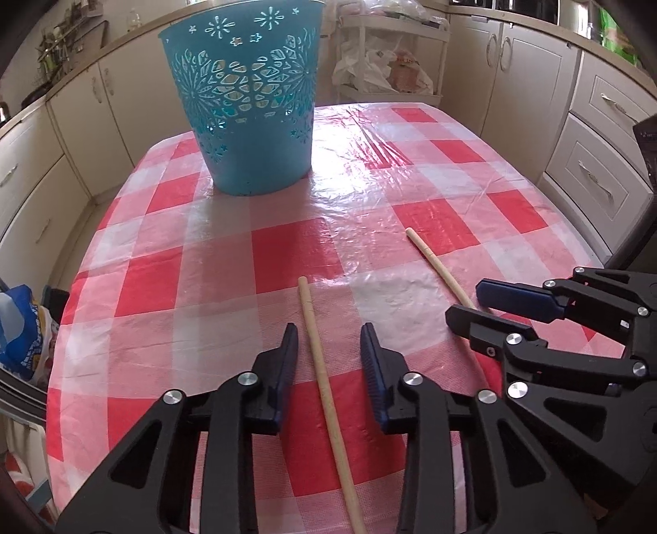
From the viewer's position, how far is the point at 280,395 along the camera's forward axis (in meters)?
0.08

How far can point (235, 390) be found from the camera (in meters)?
0.07

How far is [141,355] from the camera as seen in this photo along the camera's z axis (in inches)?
4.53

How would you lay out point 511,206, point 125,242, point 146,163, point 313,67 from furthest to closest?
point 146,163
point 511,206
point 125,242
point 313,67

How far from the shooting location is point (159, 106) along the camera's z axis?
706 millimetres

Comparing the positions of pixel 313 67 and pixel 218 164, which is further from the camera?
pixel 218 164

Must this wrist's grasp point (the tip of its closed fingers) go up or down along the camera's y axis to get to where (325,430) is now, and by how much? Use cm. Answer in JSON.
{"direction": "down", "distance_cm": 4.0}

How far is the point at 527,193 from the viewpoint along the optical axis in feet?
0.68

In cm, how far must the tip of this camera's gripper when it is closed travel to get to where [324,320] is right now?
0.7

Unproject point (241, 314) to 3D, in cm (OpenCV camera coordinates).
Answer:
(-4.8, 2.7, 13.6)

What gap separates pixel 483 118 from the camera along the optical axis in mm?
682

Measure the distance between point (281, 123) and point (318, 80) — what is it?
2.915ft

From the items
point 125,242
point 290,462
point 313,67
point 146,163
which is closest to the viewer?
point 290,462

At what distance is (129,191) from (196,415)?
0.28 metres

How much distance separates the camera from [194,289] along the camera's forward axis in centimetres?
14.5

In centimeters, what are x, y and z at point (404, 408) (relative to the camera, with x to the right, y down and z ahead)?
(2.5, 4.5, 6.9)

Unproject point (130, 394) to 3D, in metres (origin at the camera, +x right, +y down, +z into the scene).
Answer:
(-0.113, 0.073, 0.099)

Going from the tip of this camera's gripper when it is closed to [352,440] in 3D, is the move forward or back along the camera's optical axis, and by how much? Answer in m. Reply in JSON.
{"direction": "back", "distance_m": 0.036}

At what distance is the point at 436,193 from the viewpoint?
7.95 inches

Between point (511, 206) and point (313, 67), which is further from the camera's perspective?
point (511, 206)

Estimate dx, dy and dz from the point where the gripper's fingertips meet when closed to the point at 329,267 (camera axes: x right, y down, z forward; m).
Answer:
(0.002, -0.035, 0.026)

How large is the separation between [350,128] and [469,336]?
0.27m

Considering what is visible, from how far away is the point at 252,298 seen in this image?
0.467 ft

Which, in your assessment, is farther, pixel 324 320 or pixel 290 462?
pixel 324 320

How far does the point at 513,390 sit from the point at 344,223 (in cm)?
14.9

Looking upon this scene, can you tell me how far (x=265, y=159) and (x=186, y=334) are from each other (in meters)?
0.13

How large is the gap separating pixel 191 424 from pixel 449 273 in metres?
0.16
